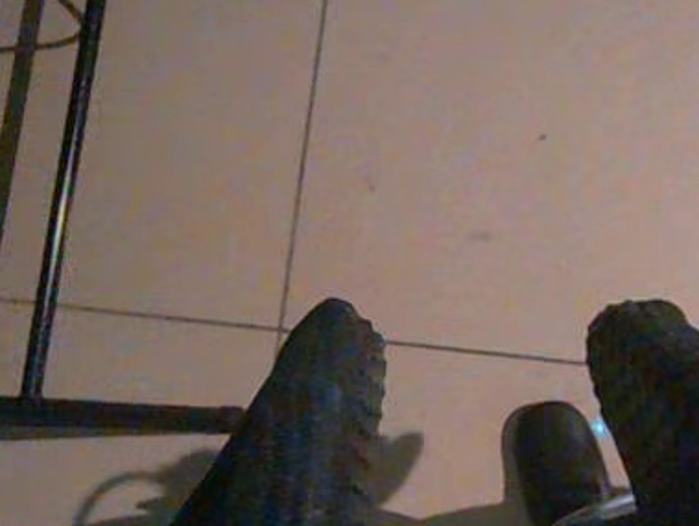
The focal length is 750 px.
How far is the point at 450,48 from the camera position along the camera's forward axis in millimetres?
683

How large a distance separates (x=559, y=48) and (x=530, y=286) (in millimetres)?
218

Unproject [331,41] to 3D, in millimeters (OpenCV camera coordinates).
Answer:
(-16, -207, 709)

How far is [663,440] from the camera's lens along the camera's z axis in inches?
3.03

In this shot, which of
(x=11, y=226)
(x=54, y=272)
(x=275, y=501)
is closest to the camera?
(x=275, y=501)

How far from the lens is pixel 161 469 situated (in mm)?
683

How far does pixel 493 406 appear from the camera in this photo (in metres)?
0.624

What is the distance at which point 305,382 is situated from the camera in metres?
0.080

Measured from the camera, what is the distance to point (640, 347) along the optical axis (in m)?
0.086

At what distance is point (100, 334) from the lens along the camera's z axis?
0.717m

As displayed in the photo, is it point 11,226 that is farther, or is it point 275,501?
point 11,226

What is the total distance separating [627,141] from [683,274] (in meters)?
0.125

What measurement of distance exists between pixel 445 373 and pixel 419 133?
216 millimetres

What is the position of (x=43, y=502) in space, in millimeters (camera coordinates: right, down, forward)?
(-280, 221, 711)

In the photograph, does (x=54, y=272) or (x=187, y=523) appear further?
(x=54, y=272)

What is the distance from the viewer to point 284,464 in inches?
2.69

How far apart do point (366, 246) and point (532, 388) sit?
0.192 meters

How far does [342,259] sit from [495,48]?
9.30 inches

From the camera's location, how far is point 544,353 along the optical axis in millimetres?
619

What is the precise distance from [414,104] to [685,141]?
0.792ft

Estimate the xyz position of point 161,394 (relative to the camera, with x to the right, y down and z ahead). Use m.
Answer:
(-0.168, 0.119, 0.694)

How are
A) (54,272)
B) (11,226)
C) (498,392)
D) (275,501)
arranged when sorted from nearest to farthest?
(275,501) → (54,272) → (498,392) → (11,226)
